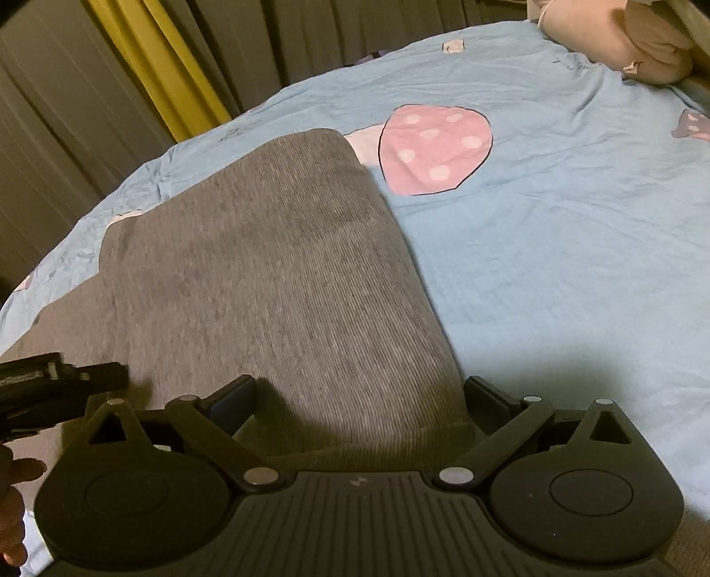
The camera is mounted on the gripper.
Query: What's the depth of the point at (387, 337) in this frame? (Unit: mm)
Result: It's 141mm away.
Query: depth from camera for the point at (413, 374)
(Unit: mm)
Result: Around 131mm.
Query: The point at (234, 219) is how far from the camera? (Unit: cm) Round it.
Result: I'd estimate 19cm.
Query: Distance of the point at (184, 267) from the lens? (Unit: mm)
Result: Its depth is about 190mm.
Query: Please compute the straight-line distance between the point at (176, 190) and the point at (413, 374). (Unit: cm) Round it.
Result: 37cm or so.
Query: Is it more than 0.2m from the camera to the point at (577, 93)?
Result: yes
